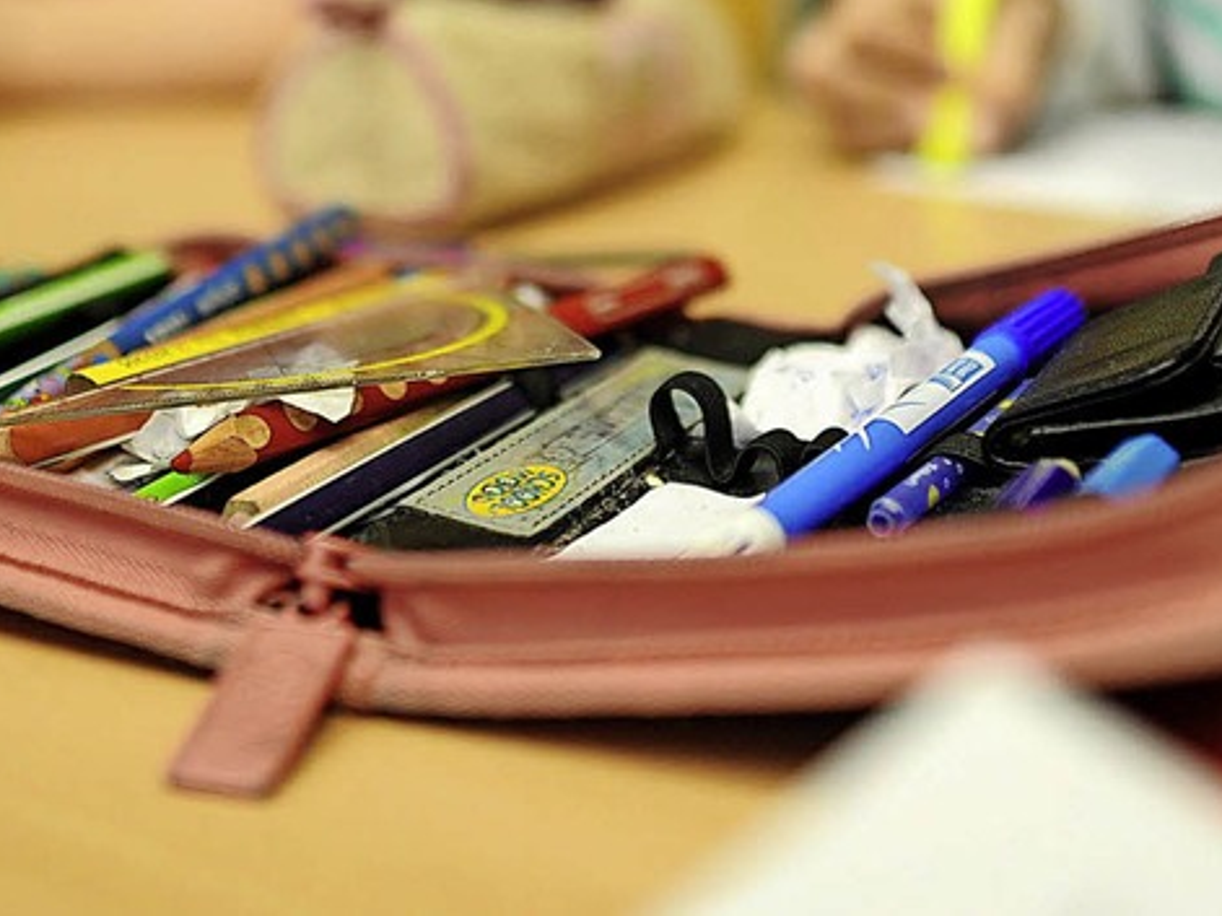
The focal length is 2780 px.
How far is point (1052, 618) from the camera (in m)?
0.530
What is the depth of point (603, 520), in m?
0.619
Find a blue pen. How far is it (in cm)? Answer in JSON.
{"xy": [898, 429], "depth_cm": 62.2}
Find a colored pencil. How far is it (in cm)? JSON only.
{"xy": [400, 395], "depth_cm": 65.6}
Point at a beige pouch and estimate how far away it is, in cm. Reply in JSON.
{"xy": [499, 99], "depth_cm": 94.3}
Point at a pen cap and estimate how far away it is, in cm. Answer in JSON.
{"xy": [1036, 325], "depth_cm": 66.0}
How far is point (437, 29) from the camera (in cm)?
93.9
